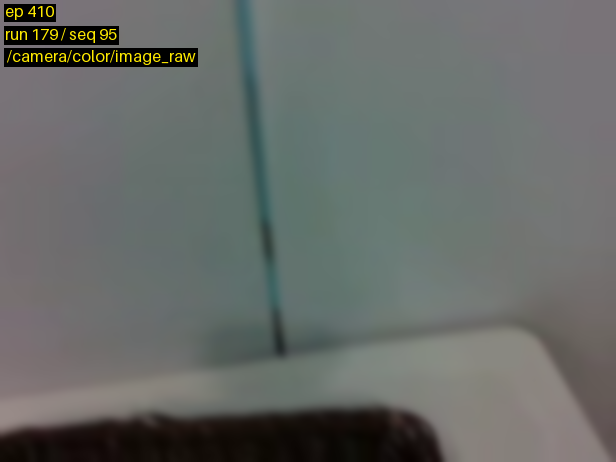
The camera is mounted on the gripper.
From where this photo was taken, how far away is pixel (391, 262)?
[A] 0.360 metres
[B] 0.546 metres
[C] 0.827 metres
[B] 0.546 metres
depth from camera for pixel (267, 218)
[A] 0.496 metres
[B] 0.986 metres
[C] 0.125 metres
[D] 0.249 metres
[A] 0.496 metres
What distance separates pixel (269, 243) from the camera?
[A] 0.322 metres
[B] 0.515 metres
[B] 0.515 metres
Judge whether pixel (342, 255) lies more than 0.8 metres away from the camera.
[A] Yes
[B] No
[B] No
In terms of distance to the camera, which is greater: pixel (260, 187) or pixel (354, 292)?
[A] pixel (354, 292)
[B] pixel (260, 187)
[A] pixel (354, 292)
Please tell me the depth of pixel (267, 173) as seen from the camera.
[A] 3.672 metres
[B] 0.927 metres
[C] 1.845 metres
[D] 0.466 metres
[D] 0.466 metres
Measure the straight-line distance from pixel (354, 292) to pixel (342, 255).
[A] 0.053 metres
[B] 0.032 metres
[A] 0.053 metres
